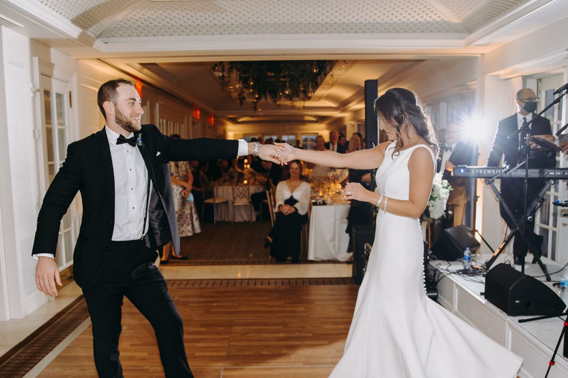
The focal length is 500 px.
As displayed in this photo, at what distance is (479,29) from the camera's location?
5.24 meters

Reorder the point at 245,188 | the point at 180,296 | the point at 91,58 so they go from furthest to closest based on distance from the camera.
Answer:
the point at 245,188
the point at 91,58
the point at 180,296

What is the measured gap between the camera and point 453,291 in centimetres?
454

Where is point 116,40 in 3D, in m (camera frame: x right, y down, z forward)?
(-1.92, -1.71, 5.82)

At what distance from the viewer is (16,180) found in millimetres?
4660

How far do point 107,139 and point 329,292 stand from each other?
3.40 meters

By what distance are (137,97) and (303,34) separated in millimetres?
3521

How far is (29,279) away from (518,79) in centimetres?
572

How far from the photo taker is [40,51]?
208 inches

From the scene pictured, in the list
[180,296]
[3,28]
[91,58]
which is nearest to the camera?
[3,28]

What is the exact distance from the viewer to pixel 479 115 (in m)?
6.42

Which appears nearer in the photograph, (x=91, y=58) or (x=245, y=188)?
(x=91, y=58)

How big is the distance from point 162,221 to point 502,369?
81.5 inches

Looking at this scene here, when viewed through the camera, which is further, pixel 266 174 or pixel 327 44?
pixel 266 174

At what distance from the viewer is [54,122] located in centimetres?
575

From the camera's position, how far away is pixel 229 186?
417 inches

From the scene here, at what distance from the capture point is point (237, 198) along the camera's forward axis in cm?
1054

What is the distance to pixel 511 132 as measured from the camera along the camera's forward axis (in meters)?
4.84

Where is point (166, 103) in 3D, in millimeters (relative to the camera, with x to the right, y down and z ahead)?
(-2714, -1978, 11580)

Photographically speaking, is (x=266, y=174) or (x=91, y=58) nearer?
(x=91, y=58)

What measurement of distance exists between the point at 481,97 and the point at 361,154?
4046mm

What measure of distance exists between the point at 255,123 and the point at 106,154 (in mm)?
23829

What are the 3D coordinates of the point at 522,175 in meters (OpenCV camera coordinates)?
(2.05, -0.11, 4.27)
